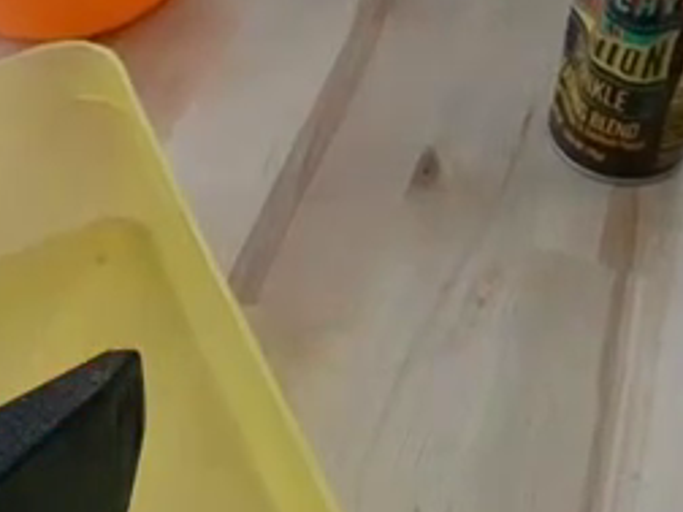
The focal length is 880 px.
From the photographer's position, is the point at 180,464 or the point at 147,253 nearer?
the point at 180,464

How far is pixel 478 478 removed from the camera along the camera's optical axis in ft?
0.777

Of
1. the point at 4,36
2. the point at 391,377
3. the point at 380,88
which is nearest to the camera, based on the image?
the point at 391,377

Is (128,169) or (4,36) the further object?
(4,36)

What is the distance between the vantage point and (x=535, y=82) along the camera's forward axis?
31.8 centimetres

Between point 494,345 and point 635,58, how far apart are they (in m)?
0.092

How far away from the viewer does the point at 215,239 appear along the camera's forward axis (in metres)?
0.287

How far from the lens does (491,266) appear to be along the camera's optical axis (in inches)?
10.80

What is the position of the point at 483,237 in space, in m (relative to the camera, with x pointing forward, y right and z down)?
(0.281, 0.046, -0.006)

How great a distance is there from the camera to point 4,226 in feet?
0.918

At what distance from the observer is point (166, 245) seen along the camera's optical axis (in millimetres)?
282

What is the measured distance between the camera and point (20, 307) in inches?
10.91

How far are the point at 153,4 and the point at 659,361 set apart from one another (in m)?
0.232

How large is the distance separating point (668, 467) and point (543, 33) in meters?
0.173

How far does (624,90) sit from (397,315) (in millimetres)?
95

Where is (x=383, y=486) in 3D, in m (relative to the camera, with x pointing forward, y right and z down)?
(0.237, 0.011, 0.062)

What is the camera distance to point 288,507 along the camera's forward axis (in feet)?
0.764

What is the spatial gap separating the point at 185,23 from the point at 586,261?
0.600ft

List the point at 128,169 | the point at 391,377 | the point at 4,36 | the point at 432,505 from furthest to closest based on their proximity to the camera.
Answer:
the point at 4,36, the point at 128,169, the point at 391,377, the point at 432,505

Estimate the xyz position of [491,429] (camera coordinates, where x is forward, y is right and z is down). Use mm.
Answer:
(245, 42, 48)

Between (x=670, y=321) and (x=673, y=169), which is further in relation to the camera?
(x=673, y=169)

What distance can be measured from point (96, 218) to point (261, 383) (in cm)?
11.8

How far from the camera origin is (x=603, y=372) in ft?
0.827
